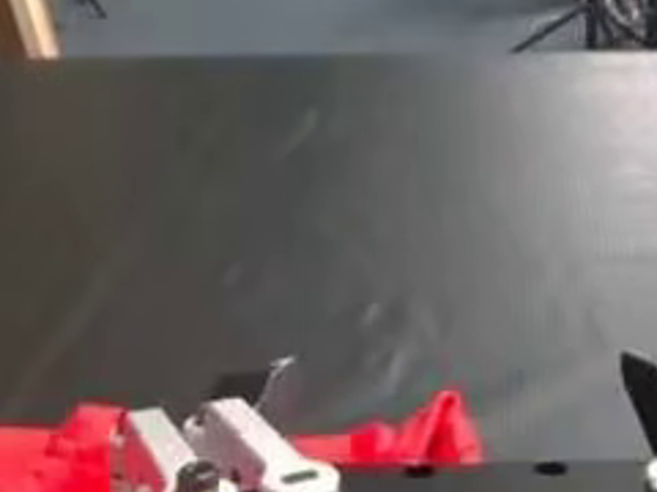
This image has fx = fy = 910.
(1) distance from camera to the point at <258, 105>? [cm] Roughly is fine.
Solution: about 49 cm
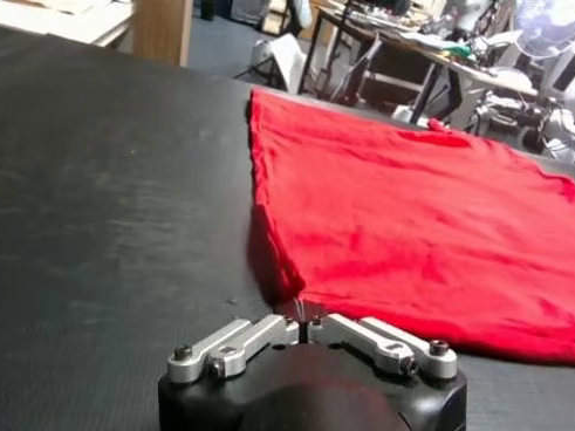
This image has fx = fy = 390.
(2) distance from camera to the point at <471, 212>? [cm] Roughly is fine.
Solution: about 42 cm
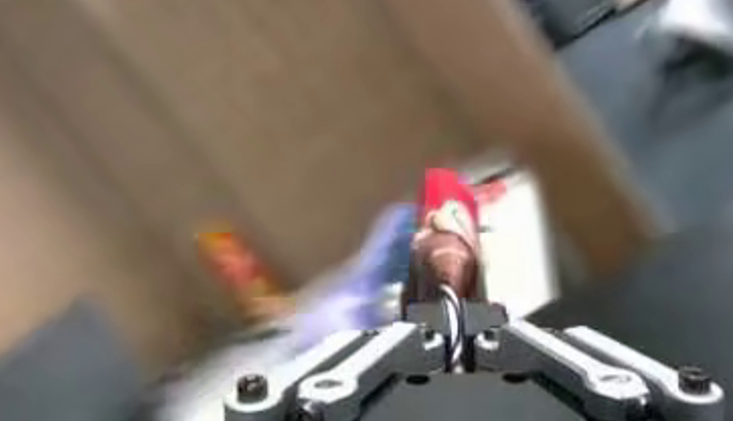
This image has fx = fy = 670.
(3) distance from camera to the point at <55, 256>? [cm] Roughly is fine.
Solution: about 171 cm
